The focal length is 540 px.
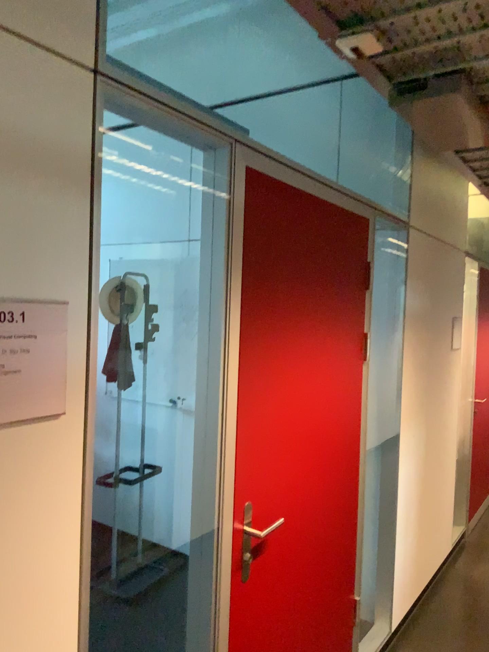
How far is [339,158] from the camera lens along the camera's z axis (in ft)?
9.66

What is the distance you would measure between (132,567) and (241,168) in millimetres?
2830

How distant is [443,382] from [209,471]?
2368 millimetres

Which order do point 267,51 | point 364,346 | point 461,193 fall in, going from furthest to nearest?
point 461,193 → point 267,51 → point 364,346

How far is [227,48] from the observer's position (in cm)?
335

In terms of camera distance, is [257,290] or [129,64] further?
[129,64]

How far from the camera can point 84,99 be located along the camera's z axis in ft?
3.42

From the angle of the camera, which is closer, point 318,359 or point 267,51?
point 318,359

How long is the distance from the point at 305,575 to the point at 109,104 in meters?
1.63

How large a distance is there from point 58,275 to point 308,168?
2212mm

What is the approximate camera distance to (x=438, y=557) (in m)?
3.62

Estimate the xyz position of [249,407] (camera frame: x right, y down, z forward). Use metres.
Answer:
(0.02, 0.26, 1.57)

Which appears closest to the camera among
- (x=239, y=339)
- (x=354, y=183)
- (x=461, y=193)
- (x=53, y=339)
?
(x=53, y=339)

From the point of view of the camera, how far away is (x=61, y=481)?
1.03 meters

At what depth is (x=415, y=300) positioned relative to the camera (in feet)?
9.09

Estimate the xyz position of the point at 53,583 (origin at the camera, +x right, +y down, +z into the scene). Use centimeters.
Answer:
(-36, 50, 102)

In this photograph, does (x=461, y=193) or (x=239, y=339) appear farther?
(x=461, y=193)

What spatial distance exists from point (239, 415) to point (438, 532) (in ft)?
8.76

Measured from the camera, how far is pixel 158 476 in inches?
140

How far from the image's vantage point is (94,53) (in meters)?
1.05

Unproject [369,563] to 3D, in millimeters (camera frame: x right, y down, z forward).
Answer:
(641, 1243, 2756)

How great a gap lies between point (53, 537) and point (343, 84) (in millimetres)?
2722

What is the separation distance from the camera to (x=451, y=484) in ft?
12.4
